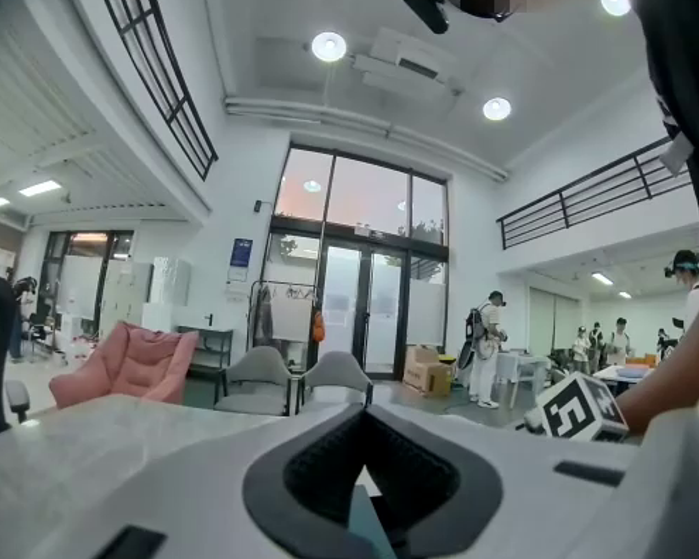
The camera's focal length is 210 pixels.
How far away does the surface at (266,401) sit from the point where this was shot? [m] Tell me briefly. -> I'd say 1.33m.
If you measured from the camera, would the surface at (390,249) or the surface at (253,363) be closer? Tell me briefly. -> It's the surface at (253,363).
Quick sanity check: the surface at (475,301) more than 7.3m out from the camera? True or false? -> False
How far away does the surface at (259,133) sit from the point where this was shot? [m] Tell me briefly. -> Depth: 3.55m.
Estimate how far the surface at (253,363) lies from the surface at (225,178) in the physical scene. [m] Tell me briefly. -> It's about 3.33m.
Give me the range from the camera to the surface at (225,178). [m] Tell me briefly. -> 3.28m or so.
